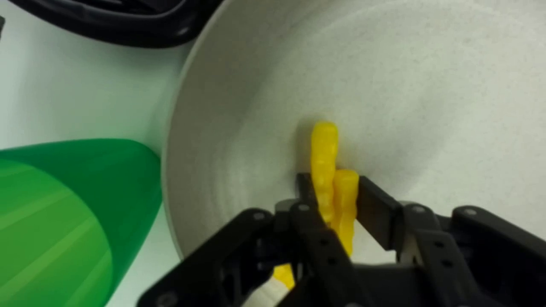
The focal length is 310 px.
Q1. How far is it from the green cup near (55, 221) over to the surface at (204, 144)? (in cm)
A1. 7.3 cm

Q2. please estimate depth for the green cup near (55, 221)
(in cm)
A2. 11.3 cm

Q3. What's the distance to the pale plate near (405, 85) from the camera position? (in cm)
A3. 15.8 cm

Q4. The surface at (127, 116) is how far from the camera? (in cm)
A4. 18.1 cm

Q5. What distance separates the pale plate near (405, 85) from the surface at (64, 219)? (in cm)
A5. 15.9 cm

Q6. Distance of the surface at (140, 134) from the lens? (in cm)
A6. 18.3 cm

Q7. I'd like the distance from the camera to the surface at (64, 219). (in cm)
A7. 11.2 cm

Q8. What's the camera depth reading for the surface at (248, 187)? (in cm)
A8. 17.7 cm

